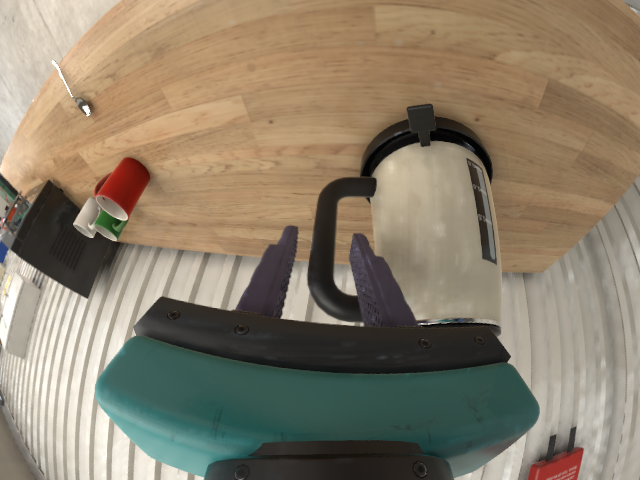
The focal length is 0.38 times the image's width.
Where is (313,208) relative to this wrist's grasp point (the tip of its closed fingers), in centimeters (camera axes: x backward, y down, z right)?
(-21.0, -5.6, -1.5)

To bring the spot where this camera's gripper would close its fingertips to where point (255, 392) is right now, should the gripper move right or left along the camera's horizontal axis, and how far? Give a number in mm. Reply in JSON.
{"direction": "left", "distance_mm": 19}

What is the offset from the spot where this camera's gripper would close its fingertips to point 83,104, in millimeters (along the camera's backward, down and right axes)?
(-20, -230, -401)

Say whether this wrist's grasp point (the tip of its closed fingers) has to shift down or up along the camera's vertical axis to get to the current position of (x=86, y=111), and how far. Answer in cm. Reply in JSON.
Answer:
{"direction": "up", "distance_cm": 22.0}

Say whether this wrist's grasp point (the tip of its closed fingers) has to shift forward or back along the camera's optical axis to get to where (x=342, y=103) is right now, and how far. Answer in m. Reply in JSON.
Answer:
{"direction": "forward", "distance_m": 0.033}

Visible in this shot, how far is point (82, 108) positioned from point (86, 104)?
12 millimetres

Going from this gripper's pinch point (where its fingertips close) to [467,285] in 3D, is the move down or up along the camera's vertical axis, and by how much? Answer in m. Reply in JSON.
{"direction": "down", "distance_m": 0.032}

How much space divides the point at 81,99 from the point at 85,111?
0.081ft

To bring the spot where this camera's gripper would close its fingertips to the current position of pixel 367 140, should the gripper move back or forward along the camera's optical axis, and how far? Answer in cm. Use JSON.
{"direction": "forward", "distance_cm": 7.2}

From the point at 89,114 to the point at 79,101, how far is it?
0.034m

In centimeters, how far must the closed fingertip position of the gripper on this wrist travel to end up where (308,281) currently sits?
3.6

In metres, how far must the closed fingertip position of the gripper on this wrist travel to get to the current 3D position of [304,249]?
0.350

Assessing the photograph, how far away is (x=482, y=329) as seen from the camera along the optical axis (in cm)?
7.8

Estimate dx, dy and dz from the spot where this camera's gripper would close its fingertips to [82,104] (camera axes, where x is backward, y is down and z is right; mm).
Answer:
(-19, -230, -402)

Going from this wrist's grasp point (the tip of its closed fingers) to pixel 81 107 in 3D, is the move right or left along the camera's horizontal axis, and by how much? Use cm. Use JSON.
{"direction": "left", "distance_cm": 40.6}

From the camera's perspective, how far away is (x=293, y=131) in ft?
0.933

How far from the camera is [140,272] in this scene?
2.336ft

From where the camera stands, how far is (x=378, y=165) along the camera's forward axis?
0.272 metres

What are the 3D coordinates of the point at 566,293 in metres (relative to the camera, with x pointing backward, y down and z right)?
(-0.452, 0.158, 0.726)

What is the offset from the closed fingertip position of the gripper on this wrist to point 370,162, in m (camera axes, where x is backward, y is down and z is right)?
(-0.080, -0.098, 0.058)
